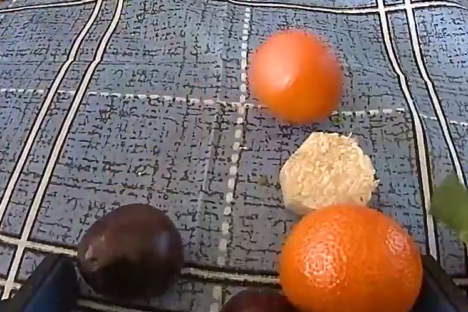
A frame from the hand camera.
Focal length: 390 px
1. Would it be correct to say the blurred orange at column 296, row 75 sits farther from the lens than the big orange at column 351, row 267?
yes
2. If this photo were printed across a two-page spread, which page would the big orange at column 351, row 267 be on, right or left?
right
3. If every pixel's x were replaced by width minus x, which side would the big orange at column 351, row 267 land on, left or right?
left
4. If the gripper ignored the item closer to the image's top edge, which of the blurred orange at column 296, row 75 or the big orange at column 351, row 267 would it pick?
the big orange
